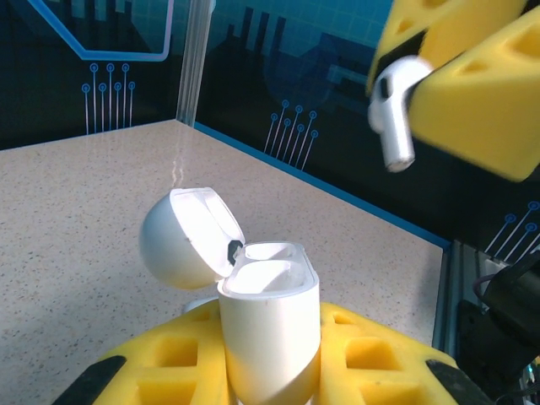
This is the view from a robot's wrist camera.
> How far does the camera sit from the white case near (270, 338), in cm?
6.0 cm
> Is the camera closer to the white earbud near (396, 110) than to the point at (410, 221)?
Yes
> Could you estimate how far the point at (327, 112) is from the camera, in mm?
727 mm
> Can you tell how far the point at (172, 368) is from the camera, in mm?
59 mm
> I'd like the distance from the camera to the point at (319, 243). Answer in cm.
54.3 cm
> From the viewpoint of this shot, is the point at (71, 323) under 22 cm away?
No
